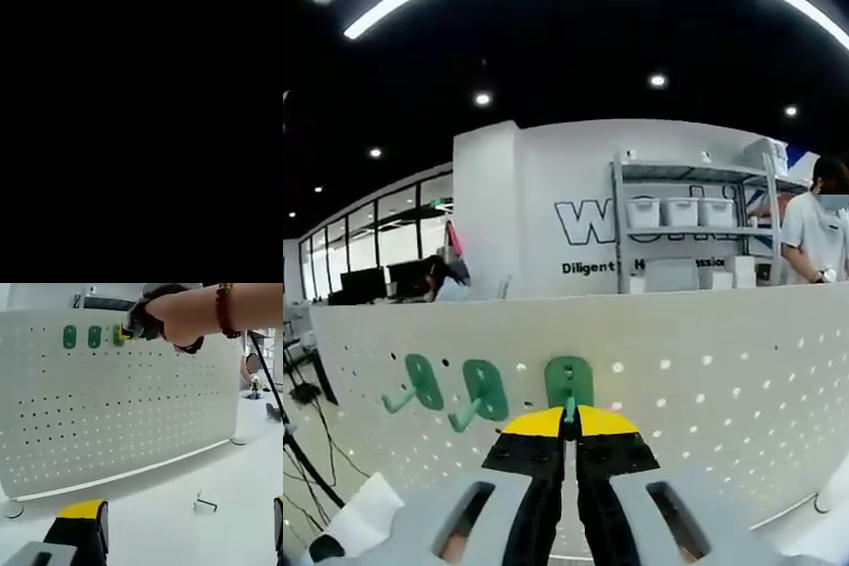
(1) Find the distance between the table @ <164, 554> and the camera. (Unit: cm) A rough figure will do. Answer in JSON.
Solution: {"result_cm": 25}
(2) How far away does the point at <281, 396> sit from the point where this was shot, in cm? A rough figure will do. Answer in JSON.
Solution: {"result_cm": 152}
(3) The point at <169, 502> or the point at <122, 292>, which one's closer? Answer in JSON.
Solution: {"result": "point at <169, 502>"}
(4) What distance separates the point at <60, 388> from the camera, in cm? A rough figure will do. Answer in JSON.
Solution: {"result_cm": 36}
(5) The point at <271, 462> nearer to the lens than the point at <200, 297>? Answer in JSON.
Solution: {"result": false}
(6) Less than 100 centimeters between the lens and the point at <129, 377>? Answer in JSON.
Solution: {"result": true}
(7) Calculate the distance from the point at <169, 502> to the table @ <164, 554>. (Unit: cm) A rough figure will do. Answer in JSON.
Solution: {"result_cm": 13}
